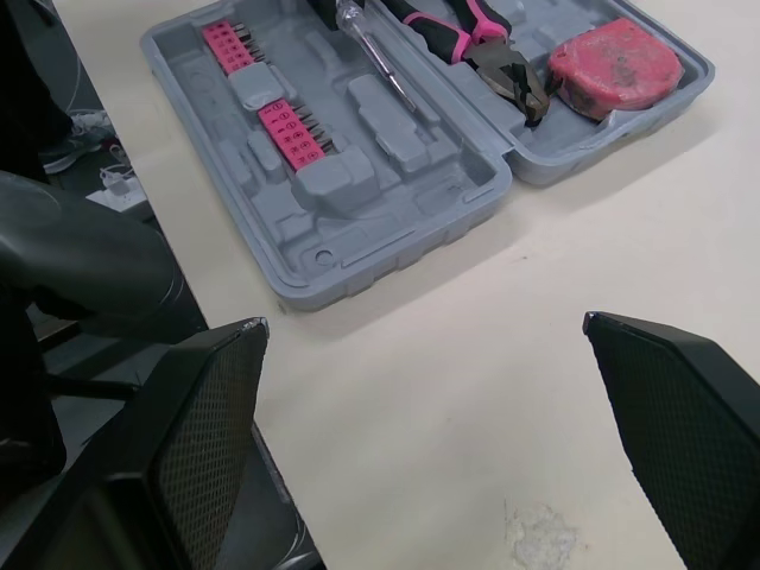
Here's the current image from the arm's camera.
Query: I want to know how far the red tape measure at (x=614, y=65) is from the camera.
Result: Approximately 23.5 centimetres.
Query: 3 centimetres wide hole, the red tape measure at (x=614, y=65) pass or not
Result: No.
